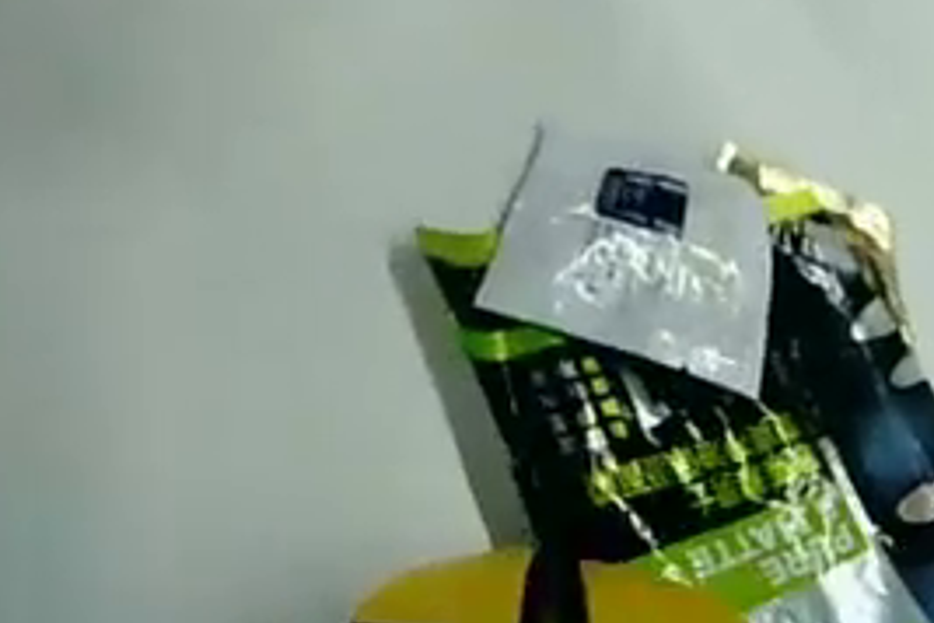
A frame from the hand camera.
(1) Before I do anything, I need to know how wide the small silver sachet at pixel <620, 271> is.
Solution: 6 cm
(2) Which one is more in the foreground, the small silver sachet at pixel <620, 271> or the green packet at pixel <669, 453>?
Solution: The green packet
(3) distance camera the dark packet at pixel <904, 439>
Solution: 16 cm
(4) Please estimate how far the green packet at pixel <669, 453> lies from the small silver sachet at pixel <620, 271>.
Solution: 4 cm
